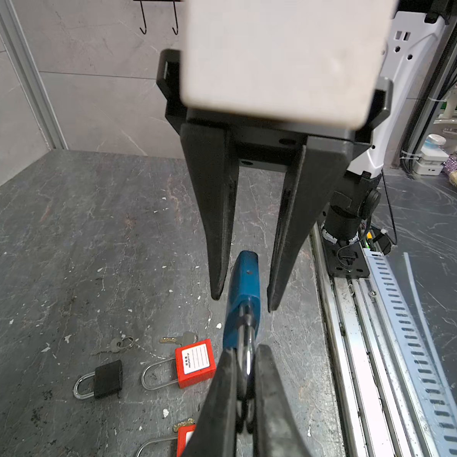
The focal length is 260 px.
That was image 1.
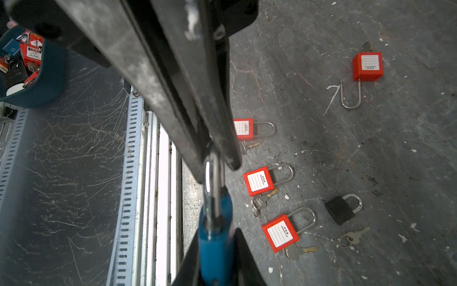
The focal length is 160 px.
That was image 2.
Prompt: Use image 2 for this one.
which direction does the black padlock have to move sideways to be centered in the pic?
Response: Left

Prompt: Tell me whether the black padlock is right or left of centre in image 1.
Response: Left

